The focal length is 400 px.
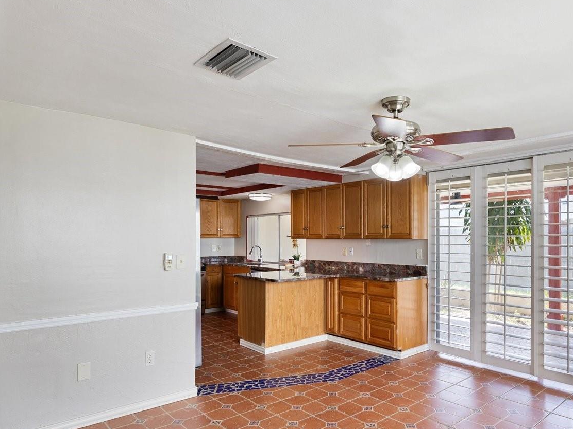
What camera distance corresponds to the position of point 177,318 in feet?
11.8

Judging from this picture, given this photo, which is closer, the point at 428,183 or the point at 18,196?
the point at 18,196

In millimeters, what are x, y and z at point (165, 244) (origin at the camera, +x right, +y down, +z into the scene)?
(-1039, 262, 3561)

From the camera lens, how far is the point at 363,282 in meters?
5.01

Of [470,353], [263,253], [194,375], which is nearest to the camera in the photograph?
[194,375]

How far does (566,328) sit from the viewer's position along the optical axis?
3563 mm

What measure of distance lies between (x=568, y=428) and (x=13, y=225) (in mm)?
4291

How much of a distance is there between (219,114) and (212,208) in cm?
489

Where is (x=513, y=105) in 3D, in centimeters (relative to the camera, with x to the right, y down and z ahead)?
(162, -77, 272)

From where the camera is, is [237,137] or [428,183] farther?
[428,183]

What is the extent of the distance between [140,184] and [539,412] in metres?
3.80

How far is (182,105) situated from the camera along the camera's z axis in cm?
290

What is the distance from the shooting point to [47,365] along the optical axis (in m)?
2.99

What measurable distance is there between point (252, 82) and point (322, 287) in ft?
11.9

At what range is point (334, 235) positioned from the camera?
585 centimetres

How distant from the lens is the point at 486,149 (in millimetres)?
3882

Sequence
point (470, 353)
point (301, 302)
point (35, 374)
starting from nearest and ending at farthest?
point (35, 374) → point (470, 353) → point (301, 302)

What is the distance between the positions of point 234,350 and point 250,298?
2.21ft

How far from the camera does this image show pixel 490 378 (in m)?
3.85

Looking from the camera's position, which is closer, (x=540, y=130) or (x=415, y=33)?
(x=415, y=33)

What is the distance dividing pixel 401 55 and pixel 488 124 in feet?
5.21

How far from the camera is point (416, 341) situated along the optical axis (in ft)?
15.6

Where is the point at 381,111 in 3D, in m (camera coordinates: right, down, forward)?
(0.69, -0.74, 2.84)
